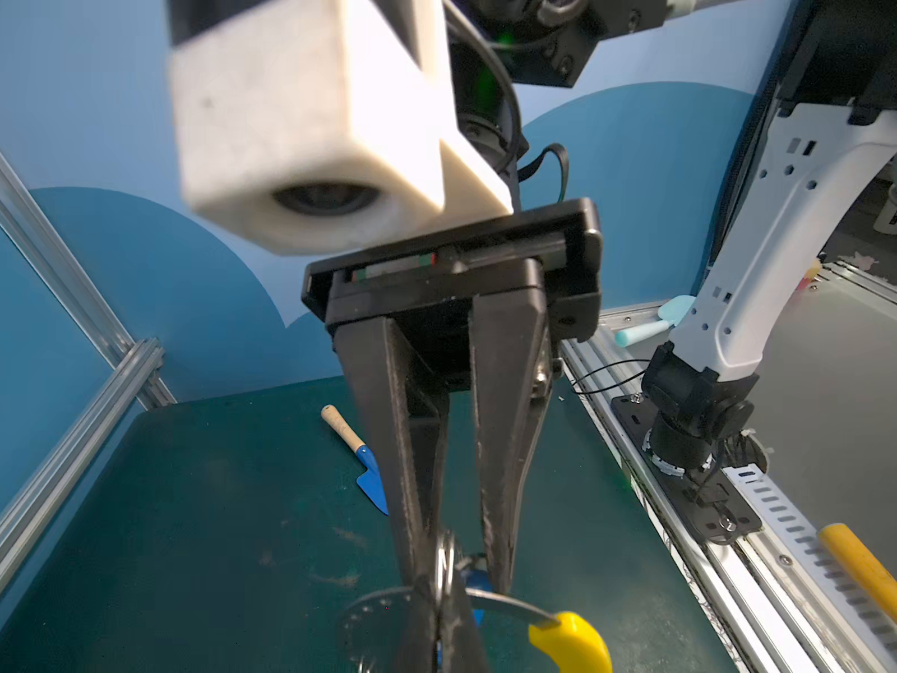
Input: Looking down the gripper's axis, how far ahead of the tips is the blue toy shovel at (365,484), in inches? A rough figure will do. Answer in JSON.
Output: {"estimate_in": 12}
